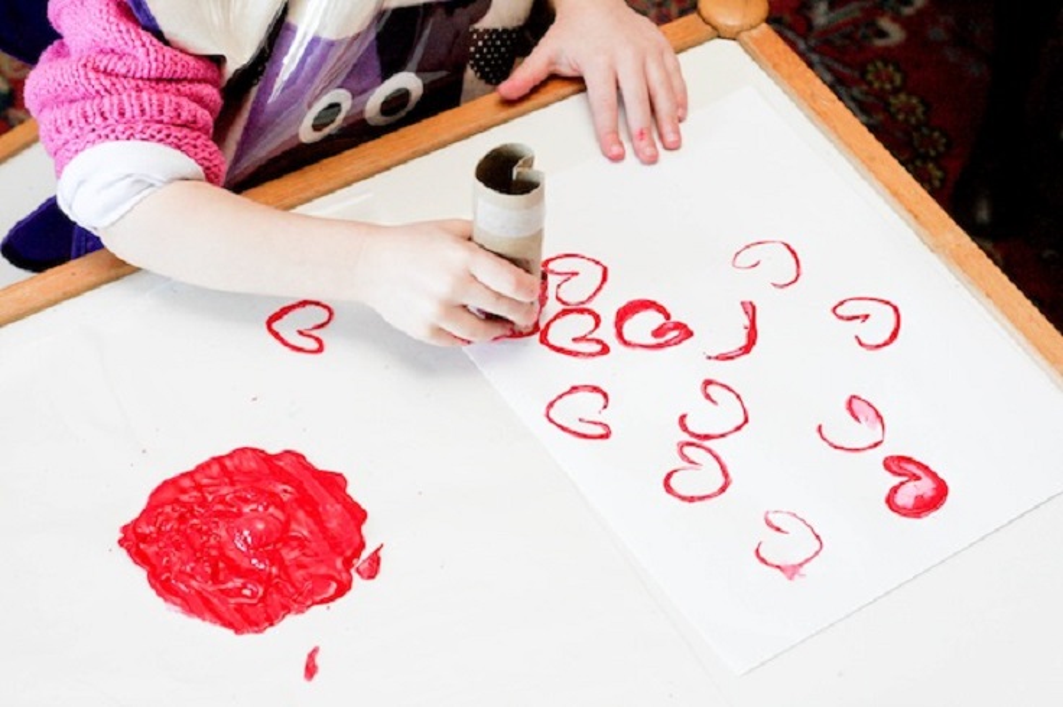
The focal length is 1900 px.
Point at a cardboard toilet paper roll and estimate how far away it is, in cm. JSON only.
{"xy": [510, 207], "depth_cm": 104.2}
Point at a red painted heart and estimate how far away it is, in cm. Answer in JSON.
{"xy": [649, 326], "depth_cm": 114.6}
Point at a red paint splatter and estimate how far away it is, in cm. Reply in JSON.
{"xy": [249, 540], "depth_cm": 105.9}
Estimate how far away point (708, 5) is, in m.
1.290
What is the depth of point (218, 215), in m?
1.133
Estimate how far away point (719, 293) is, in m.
1.160
